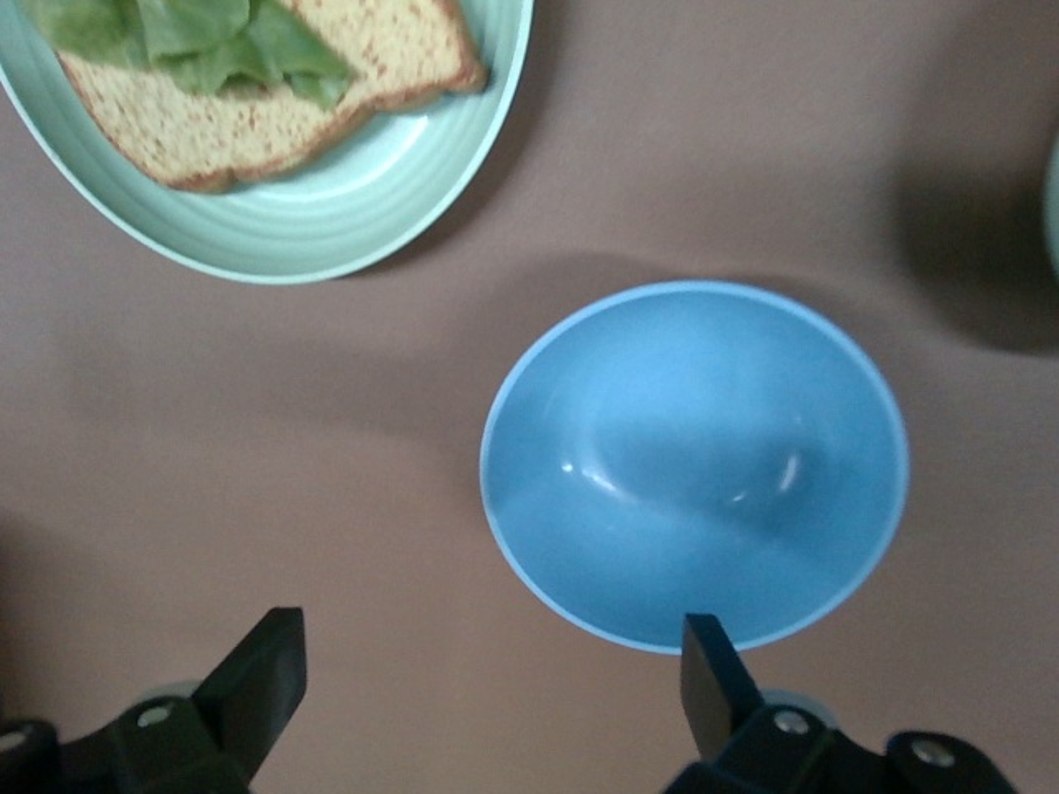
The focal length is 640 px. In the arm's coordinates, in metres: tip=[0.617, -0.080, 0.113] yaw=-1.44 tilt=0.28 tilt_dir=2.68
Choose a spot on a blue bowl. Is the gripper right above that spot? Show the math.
Blue bowl: at (695, 455)
Going straight down, the gripper lands at: (542, 499)
Gap right in the picture: about 0.057 m
Gap up in the picture: about 0.008 m
Picture right, in the arm's axes = (cos(yaw), sin(yaw)) = (cos(-1.44), sin(-1.44)) = (0.130, -0.991)
Picture up, in the arm's axes = (-sin(yaw), cos(yaw)) = (0.991, 0.130)
Move = gap right * picture right + gap up * picture up = 0.057 * (0.130, -0.991) + 0.008 * (0.991, 0.130) = (0.015, -0.055) m
Goal = tip + move = (0.617, -0.080) + (0.015, -0.055) = (0.632, -0.135) m
Length of the move = sqrt(0.015^2 + (-0.055)^2) = 0.057 m
Lined up (within 0.02 m)? 0.057 >= 0.02, so no
